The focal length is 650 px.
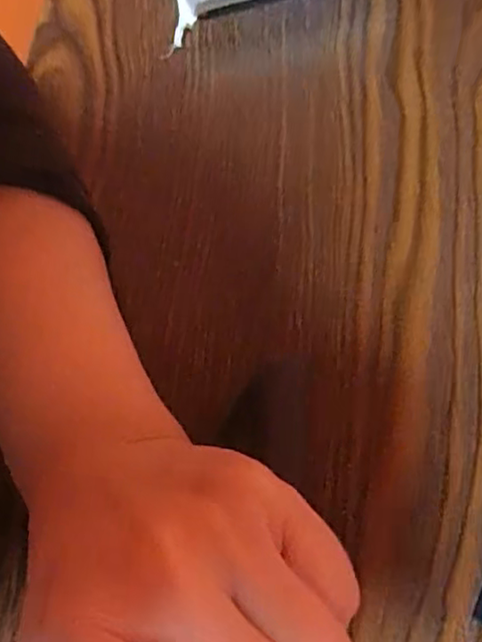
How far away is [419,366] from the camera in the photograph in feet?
0.796

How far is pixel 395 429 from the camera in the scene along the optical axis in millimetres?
232

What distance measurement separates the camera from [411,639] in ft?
0.619

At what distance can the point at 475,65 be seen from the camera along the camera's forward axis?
0.315 meters

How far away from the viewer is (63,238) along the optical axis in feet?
0.698

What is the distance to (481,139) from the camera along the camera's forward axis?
0.969 ft

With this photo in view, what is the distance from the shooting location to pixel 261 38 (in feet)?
1.076

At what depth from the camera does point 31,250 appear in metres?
0.209
